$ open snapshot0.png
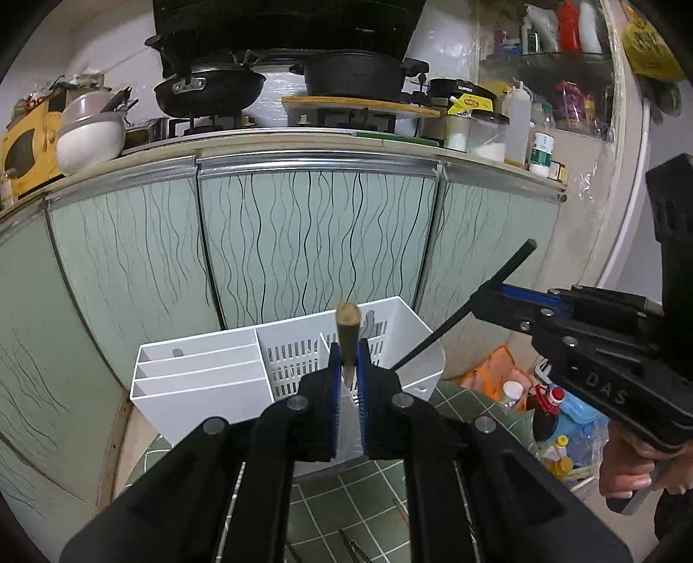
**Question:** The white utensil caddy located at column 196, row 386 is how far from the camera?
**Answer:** Approximately 5.8 inches.

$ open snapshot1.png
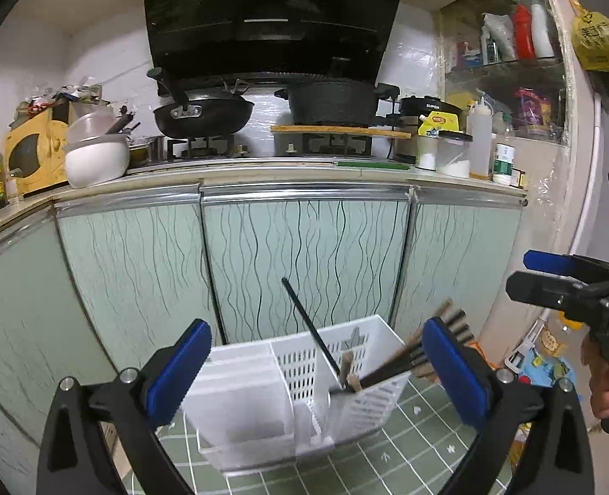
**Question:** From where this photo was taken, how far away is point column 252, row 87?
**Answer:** Approximately 34.9 inches.

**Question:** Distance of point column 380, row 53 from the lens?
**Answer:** Approximately 29.0 inches.

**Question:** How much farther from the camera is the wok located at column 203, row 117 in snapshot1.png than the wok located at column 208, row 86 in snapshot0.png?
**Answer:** 6.3 inches.

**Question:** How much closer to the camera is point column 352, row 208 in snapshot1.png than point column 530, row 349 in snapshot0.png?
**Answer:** 7.4 inches.

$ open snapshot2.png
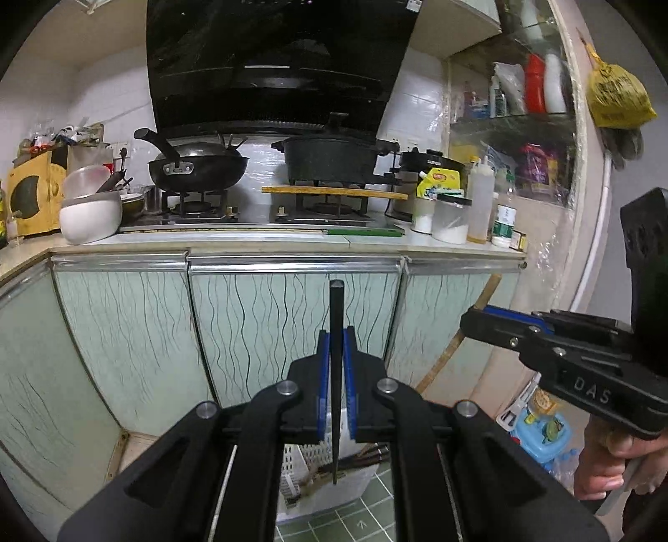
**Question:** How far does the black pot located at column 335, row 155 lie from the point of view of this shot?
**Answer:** Approximately 25.3 inches.

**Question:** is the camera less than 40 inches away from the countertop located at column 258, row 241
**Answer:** Yes.

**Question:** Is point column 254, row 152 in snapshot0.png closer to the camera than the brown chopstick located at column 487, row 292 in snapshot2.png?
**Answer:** No.

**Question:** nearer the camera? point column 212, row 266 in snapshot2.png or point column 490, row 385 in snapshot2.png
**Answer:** Point column 212, row 266 in snapshot2.png.

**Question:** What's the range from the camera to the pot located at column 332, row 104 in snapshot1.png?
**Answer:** Approximately 25.3 inches.

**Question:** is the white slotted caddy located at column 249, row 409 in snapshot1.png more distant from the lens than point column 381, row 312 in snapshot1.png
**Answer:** No.

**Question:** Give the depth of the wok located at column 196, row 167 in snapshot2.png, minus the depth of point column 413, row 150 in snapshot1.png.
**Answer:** -8.2 inches.

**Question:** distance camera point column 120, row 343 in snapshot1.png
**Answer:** Approximately 23.8 inches.

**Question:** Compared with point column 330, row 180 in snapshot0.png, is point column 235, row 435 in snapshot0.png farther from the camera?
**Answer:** No.

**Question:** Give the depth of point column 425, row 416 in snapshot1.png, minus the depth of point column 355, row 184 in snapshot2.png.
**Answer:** -14.9 inches.

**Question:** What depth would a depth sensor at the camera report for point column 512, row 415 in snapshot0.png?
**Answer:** Approximately 12.6 inches.

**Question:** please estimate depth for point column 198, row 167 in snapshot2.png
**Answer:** Approximately 21.7 inches.

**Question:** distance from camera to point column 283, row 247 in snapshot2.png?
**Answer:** Approximately 19.0 inches.

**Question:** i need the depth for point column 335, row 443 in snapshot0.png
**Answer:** Approximately 2.9 inches.

